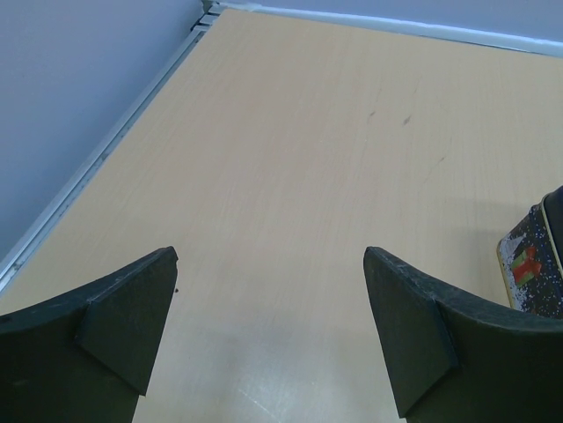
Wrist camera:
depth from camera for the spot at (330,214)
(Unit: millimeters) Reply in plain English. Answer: Looks like 270 millimeters.
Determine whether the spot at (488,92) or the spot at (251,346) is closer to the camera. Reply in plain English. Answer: It's the spot at (251,346).
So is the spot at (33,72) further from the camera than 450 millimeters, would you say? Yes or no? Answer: no
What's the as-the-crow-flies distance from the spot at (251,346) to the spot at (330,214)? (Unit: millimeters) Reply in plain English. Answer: approx 115 millimeters
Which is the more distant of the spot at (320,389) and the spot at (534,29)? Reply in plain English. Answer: The spot at (534,29) is further.
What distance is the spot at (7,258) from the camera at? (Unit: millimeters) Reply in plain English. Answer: 260 millimeters.
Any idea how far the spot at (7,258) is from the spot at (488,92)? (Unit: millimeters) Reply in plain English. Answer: 462 millimeters or so.
